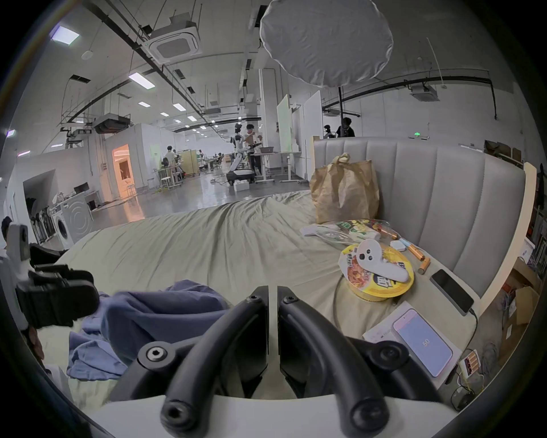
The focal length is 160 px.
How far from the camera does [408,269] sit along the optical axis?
0.904ft

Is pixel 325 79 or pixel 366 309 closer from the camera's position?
pixel 366 309

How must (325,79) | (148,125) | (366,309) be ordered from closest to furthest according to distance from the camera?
(366,309) → (325,79) → (148,125)

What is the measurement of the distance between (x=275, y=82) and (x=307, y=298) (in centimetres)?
680.7

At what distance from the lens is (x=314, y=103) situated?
7.466 ft

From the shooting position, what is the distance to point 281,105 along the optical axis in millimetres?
3549

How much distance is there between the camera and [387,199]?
0.512 meters

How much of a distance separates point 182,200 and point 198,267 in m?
3.543

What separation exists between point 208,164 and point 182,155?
122.7 centimetres

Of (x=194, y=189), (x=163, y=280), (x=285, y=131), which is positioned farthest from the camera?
(x=194, y=189)

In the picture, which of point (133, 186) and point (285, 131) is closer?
point (285, 131)

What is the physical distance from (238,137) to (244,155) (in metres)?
0.508

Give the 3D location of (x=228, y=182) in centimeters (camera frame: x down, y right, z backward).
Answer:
(-94.4, -113.8, -394.1)

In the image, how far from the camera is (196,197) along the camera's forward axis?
3.399 metres

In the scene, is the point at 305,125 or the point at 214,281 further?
the point at 305,125

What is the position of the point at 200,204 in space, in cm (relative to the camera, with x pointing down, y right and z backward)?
(-29.9, -144.3, -295.8)

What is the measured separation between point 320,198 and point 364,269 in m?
0.359

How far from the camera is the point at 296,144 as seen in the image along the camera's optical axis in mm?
3523

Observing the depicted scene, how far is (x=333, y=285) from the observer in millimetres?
351

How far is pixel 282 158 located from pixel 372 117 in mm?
4861

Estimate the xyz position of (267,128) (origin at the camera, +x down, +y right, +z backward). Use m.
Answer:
(-3.247, -0.207, -5.193)

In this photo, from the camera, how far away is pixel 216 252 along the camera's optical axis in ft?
1.672

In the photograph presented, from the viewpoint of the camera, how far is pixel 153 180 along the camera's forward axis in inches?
209.64
